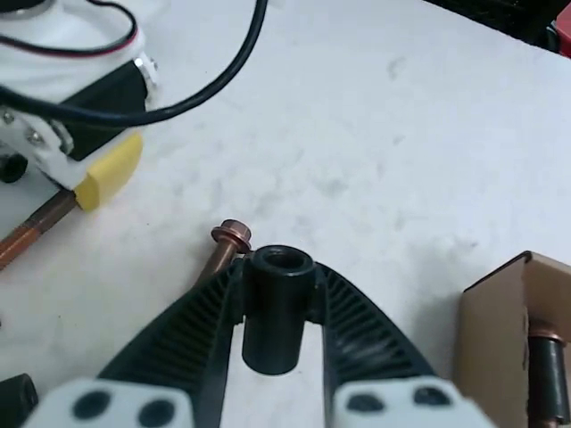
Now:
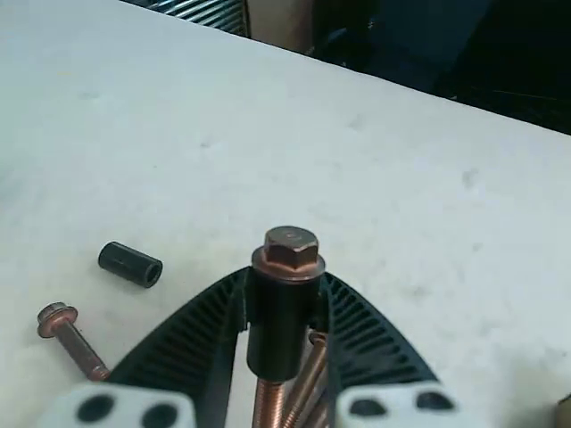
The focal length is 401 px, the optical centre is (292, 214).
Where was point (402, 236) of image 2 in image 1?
[321, 128]
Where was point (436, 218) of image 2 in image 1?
[358, 109]
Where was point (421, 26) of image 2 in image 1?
out of view
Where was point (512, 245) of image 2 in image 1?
[432, 139]
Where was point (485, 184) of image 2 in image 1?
[411, 74]
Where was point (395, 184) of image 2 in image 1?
[316, 69]
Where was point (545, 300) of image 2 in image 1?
[459, 194]
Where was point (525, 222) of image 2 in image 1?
[447, 116]
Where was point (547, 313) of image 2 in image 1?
[459, 206]
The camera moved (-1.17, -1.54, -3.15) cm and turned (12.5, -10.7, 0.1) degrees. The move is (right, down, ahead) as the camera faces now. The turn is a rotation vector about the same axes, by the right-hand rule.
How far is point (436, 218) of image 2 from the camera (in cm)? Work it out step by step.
In image 1: (358, 109)
Lens distortion: small
With the camera's turn undone = (358, 109) rotated by (-12.5, 10.7, -0.1) degrees = (435, 196)
Disparity in y = 196 - 218 = -22 px
Pixels from centre = 196 - 214 = -18 px
Depth = (focal length * move down - pixels from centre * move ahead) / disparity = (401 * (-1.54) - (-18) * (-3.15)) / (-22) = (-617.54 - 56.7) / (-22) = -674.24 / (-22) = 30.6 cm
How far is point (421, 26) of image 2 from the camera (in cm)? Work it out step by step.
In image 1: out of view, so can't triangulate
Depth by eye ~ 58.9 cm
